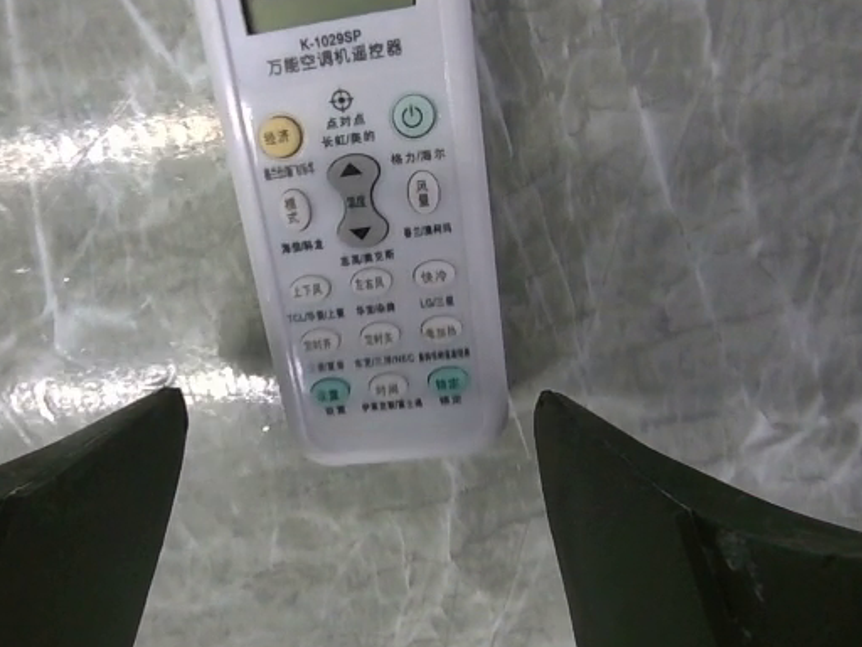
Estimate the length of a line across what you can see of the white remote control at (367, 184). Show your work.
Real size ≈ 4.8 cm
Opposite edges: (238, 197), (486, 173)
Size in the image = √((486 − 238)² + (197 − 173)²) = 249 px
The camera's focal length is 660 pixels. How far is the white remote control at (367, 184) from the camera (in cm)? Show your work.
Depth = focal length × real size / size in the image = 660 × 4.8 / 249 = 12.7 cm
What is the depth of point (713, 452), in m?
0.162
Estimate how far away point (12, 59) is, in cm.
14.4
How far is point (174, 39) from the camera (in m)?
0.139
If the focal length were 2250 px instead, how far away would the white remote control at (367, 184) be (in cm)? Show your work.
Depth = focal length × real size / size in the image = 2250 × 4.8 / 249 = 43.4 cm
